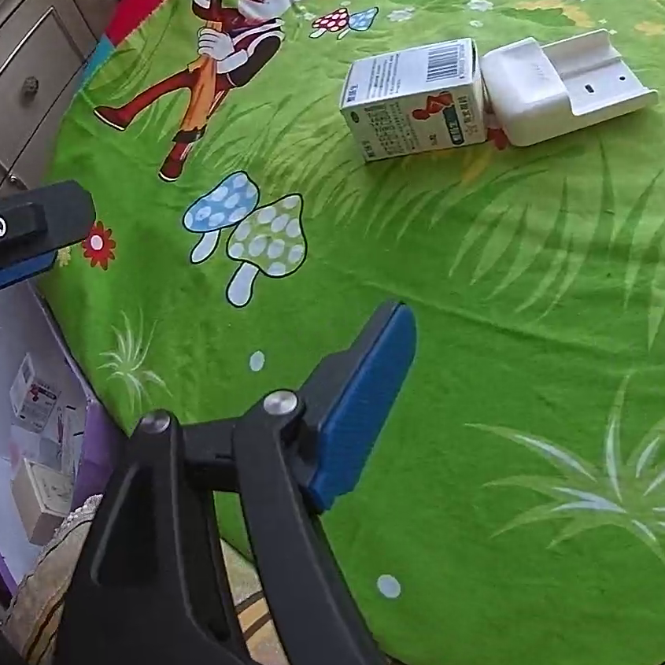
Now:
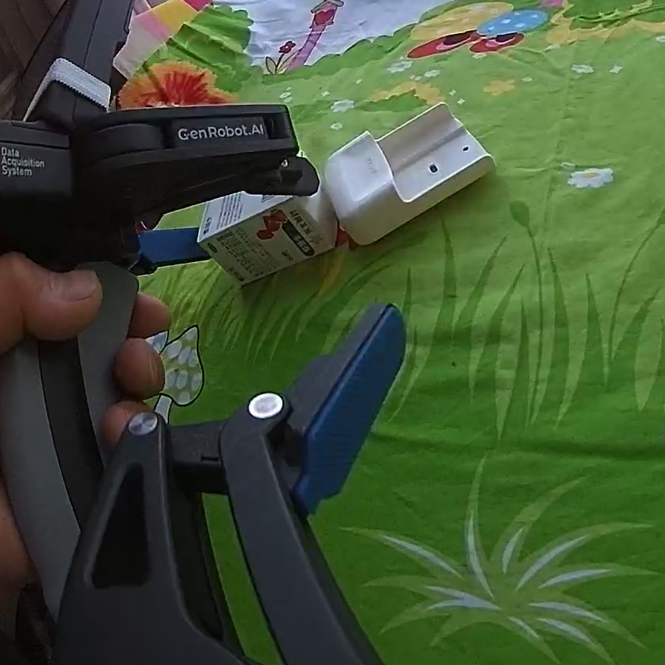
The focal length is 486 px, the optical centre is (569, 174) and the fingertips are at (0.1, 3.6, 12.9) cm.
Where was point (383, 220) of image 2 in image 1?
[548, 127]
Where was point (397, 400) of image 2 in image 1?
[546, 303]
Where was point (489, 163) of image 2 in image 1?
[654, 98]
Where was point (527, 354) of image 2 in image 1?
out of view
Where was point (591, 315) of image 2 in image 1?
out of view
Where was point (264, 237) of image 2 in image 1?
[418, 116]
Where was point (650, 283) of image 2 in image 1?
out of view
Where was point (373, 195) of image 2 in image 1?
[545, 101]
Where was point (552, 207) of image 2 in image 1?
out of view
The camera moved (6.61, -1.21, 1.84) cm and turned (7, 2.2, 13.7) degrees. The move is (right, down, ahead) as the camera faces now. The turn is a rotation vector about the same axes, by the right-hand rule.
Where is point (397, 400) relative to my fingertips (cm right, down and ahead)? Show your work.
Match in image 1: (546, 303)
Lens distortion: too large to triangulate
Estimated depth ≈ 16.6 cm
Right of the camera ≈ -6.7 cm
Down from the camera ≈ 8.8 cm
Offset = (right, down, depth) - fingertips = (-6.7, 8.8, 16.6) - (0.1, 3.6, 12.9) = (-6.8, 5.2, 3.7) cm
Between the fingers? no
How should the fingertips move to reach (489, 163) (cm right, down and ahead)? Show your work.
Match in image 1: (654, 98)
Lens distortion: small
Corrected for the turn = (654, 98) rotated by (-7, -2.2, -13.7) degrees = (621, 142)
Parallax in x = 621 - 489 = 132 px
Pixels from centre = 621 - 569 = 52 px
Depth = (focal length · move right - pixels from centre · move ahead) / parallax = (486 · 6.61 - 52 · 1.84) / 132 = (3212.46 - 95.68) / 132 = 3116.78 / 132 = 23.6 cm
Right of the camera = (x - centre x) · depth / focal length = (489 - 569) · 23.6 / 486 = -3.9 cm
Down from the camera = (y - centre y) · depth / focal length = (163 - 174) · 23.6 / 486 = -0.5 cm
Offset = (right, down, depth) - fingertips = (-3.9, -0.5, 23.6) - (0.1, 3.6, 12.9) = (-4.0, -4.1, 10.7) cm
Between the fingers? no
